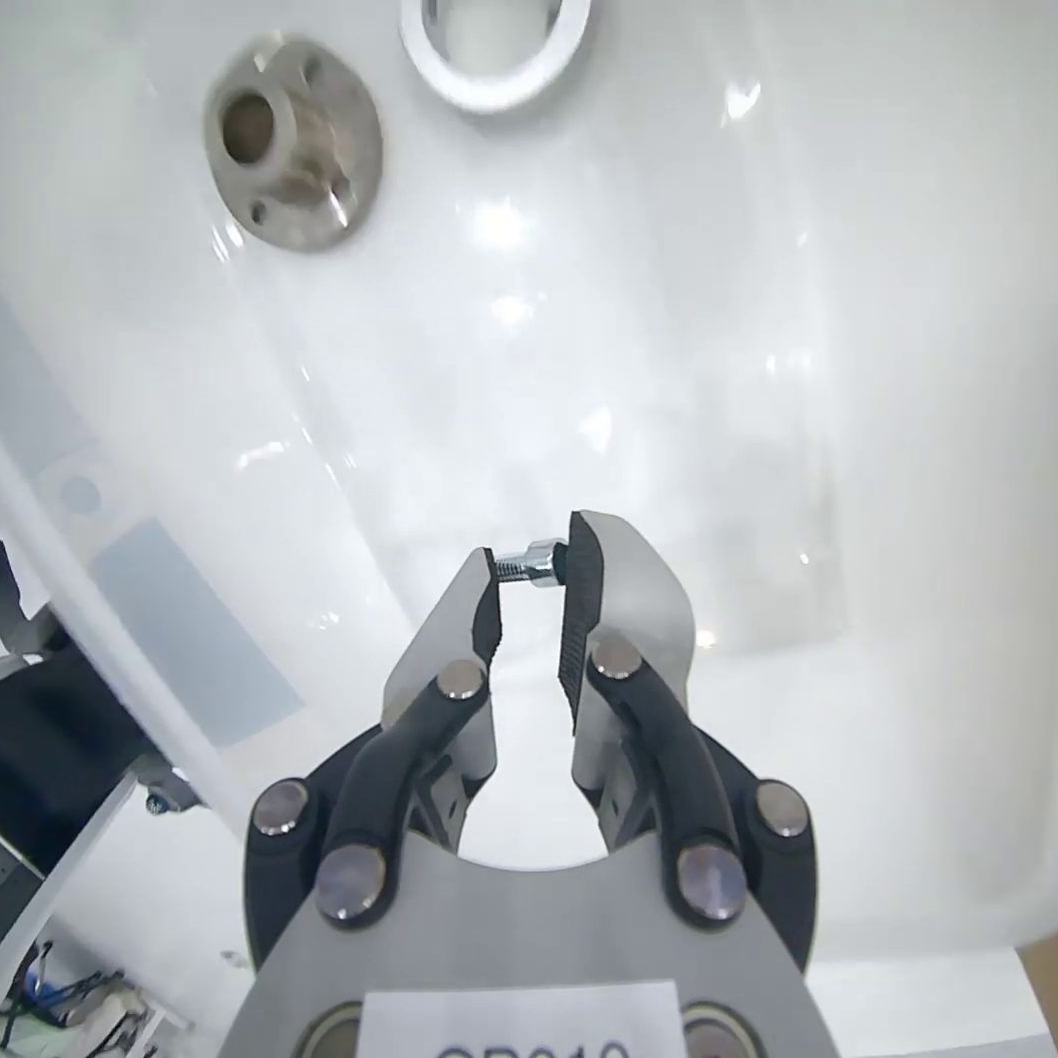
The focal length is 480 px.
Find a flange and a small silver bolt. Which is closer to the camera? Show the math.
Flange: at (291, 157), depth ≈ 14.0 cm
Small silver bolt: at (533, 570), depth ≈ 11.5 cm
Depths: 11.5 < 14.0
Answer: small silver bolt
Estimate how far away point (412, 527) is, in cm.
20.5
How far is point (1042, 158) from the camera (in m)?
0.12
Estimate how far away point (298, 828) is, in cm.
6.5
